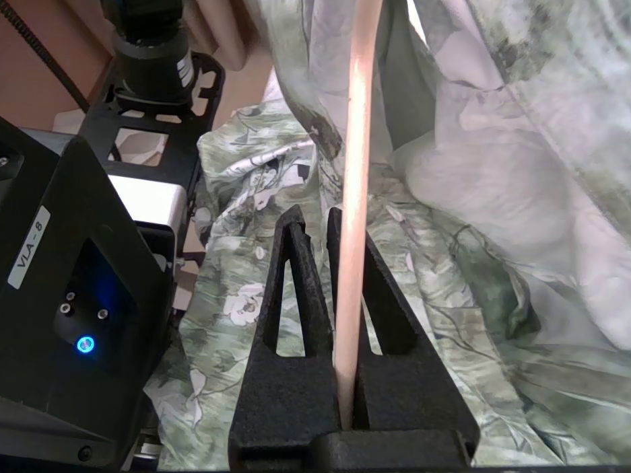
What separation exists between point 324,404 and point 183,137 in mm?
484

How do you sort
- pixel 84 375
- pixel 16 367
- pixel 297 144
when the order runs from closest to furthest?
pixel 16 367
pixel 84 375
pixel 297 144

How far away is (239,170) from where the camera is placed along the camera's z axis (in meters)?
0.442

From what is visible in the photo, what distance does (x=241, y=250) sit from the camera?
407 mm

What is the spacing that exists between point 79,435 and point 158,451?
8.4 cm

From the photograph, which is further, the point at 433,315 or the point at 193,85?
the point at 193,85

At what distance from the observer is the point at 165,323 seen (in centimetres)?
41.9

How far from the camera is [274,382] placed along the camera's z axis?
0.260 ft

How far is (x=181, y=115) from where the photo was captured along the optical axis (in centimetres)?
52.3

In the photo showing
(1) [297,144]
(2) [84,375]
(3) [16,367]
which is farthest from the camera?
(1) [297,144]

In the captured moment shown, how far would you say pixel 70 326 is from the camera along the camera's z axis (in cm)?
39.5

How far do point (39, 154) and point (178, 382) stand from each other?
24.1 centimetres

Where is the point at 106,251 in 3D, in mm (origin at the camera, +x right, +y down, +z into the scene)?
(-139, 10, 276)

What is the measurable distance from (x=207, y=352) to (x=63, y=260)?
6.65 inches

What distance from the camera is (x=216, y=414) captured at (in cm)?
32.1

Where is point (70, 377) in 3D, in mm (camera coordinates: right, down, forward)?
(-145, 83, 242)

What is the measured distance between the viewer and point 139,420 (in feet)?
1.231

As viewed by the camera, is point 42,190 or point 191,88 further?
point 191,88

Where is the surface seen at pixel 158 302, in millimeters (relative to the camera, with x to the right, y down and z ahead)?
(-152, 63, 405)

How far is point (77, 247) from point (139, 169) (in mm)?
263

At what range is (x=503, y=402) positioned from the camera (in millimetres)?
287

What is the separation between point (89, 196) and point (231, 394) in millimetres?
189

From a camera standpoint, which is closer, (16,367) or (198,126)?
(16,367)
